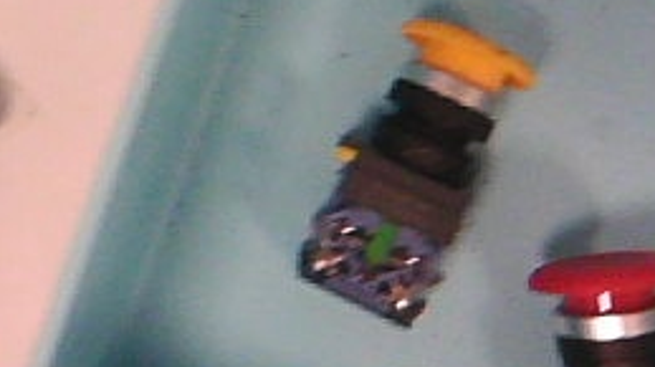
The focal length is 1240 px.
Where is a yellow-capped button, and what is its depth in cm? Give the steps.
Pixel: (448, 46)
Opposite edges: (403, 26), (532, 85)
Size in the image = √((532 − 403)² + (85 − 26)²) = 142 px
Actual size ≈ 3.6 cm
Depth = focal length × actual size ÷ size in the image = 1240 × 3.6 ÷ 142 = 31.4 cm
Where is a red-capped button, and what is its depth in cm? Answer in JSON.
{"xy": [605, 282], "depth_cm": 30.6}
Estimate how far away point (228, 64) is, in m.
0.36
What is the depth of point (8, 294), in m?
0.36
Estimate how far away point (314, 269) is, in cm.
32.8
